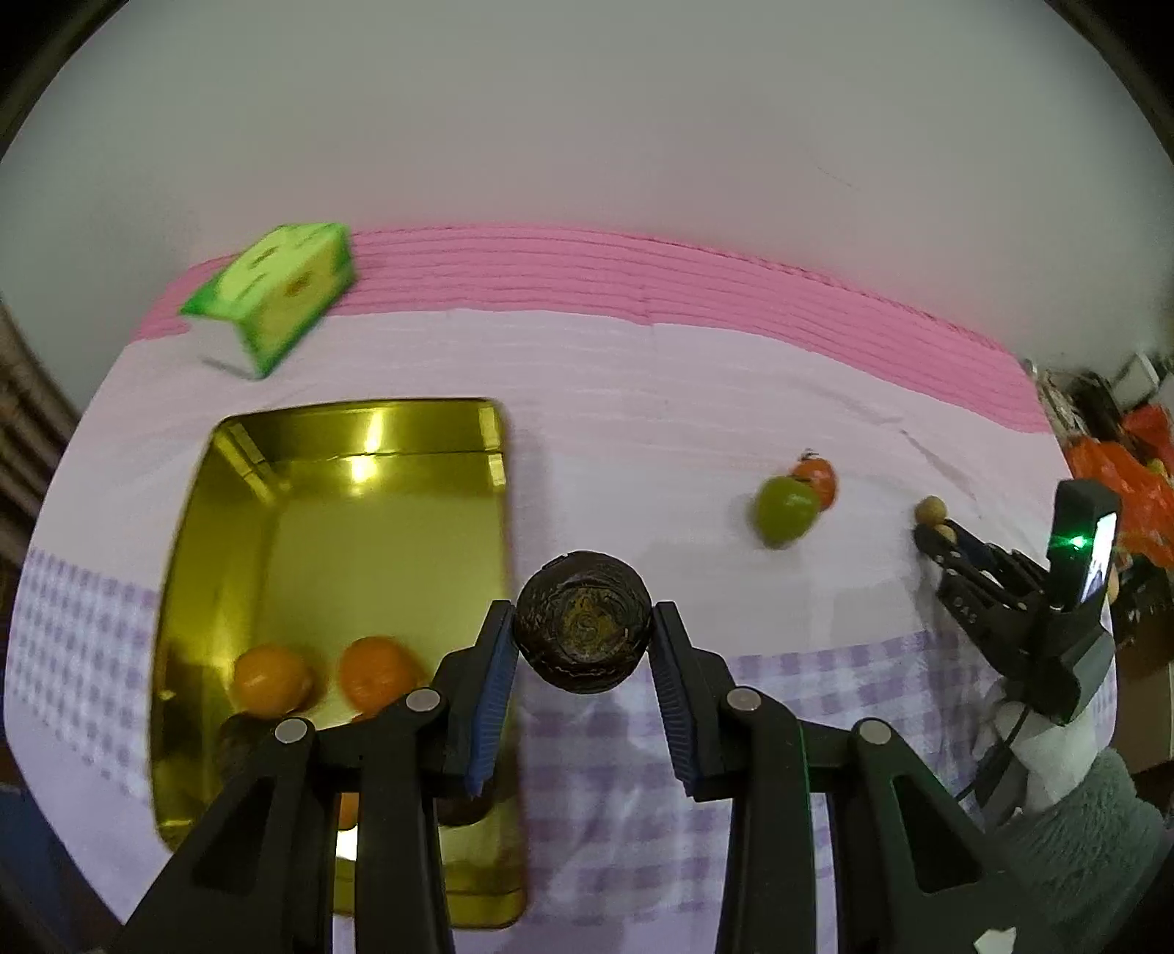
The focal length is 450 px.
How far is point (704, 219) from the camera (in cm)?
37.6
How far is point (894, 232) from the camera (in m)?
0.344
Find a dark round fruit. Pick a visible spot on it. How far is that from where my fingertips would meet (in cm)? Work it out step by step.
Where the fingertips would meet: pixel (583, 616), depth ~ 13.1 cm
Dark round fruit: pixel (585, 610), depth ~ 11.1 cm
Forward = object depth - fingertip depth = 11.1 - 13.1 = -2.0 cm
Right of the fingertips ~ 0.0 cm
Down from the fingertips ~ -0.7 cm
Straight-line distance = sqrt(forward**2 + right**2 + down**2) = sqrt((-2.0)**2 + 0.0**2 + (-0.7)**2) = 2.1 cm
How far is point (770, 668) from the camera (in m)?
0.209
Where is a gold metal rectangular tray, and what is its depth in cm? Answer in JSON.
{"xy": [332, 525], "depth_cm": 21.9}
